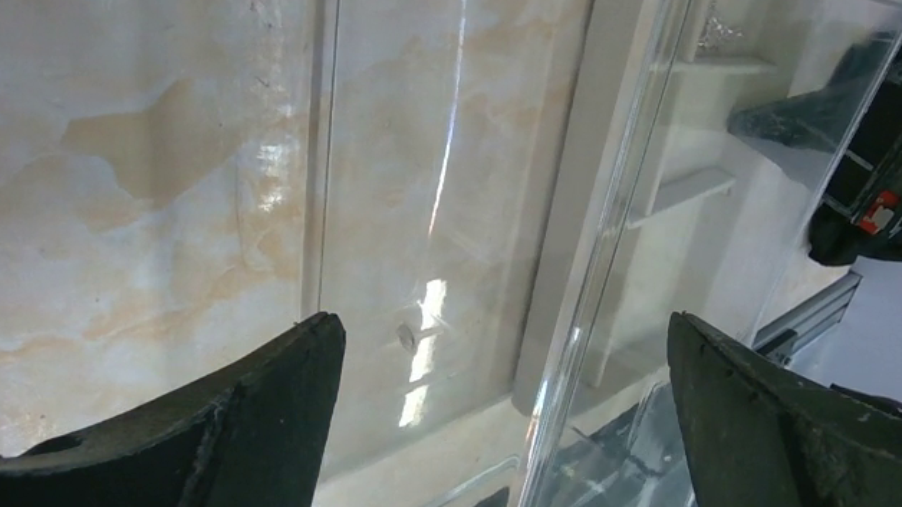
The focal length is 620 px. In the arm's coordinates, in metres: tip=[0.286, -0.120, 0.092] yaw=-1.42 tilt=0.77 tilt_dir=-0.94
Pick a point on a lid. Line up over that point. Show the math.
Lid: pixel (458, 148)
Going straight down, the gripper lands at: (335, 207)
Offset right in the image ≈ 0.052 m
Offset up in the image ≈ 0.006 m
Image right, in the arm's axes = (cos(yaw), sin(yaw)) = (cos(-1.42), sin(-1.42)) = (0.150, -0.989)
Image up, in the arm's axes = (-sin(yaw), cos(yaw)) = (0.989, 0.150)
Move = offset right × image right + offset up × image up = 0.052 × (0.150, -0.989) + 0.006 × (0.989, 0.150) = (0.014, -0.051) m
Target = tip + move = (0.286, -0.120) + (0.014, -0.051) = (0.300, -0.171) m
Distance to move = √(0.014² + (-0.051)²) = 0.053 m
Lined up before moving (within 0.02 m)? 0.053 ≥ 0.02, so no
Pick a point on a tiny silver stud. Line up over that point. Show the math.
Tiny silver stud: pixel (410, 331)
Going straight down, the gripper lands at: (335, 207)
Offset right in the image ≈ 0.026 m
Offset up in the image ≈ -0.069 m
Image right, in the arm's axes = (cos(yaw), sin(yaw)) = (cos(-1.42), sin(-1.42)) = (0.150, -0.989)
Image up, in the arm's axes = (-sin(yaw), cos(yaw)) = (0.989, 0.150)
Move = offset right × image right + offset up × image up = 0.026 × (0.150, -0.989) + (-0.069) × (0.989, 0.150) = (-0.064, -0.036) m
Target = tip + move = (0.286, -0.120) + (-0.064, -0.036) = (0.222, -0.156) m
Distance to move = √((-0.064)² + (-0.036)²) = 0.073 m
Lined up before moving (within 0.02 m)? 0.073 ≥ 0.02, so no
